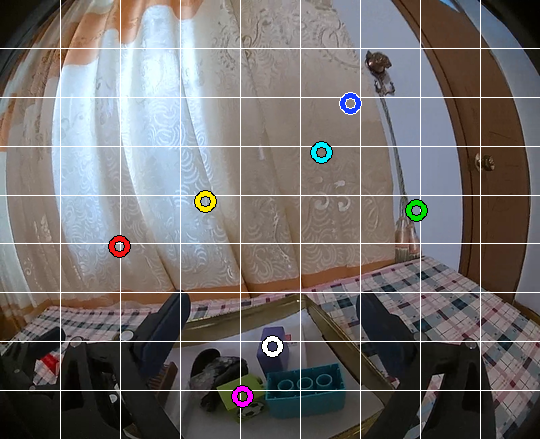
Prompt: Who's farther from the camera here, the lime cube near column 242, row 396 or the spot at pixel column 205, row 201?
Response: The spot at pixel column 205, row 201.

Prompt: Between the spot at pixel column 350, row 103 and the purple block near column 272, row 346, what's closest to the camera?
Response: The purple block near column 272, row 346.

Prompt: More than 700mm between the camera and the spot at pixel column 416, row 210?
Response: No.

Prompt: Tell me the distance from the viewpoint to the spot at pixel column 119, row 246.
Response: 349mm.

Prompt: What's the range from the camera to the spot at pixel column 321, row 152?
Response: 306mm.

